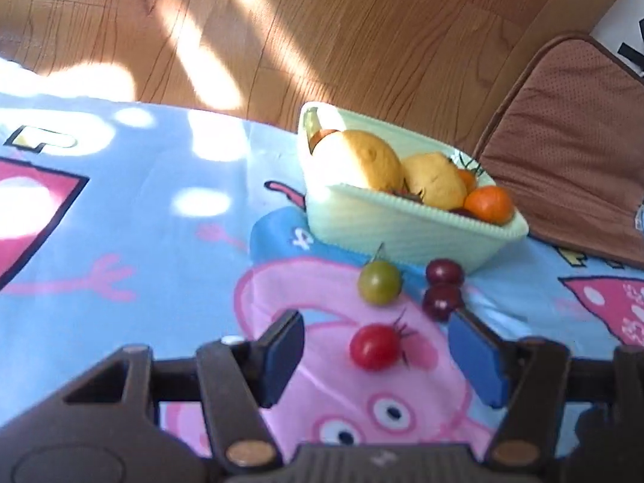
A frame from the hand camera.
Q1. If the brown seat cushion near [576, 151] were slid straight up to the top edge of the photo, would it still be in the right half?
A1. yes

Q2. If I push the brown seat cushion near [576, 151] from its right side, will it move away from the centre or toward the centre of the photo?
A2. toward the centre

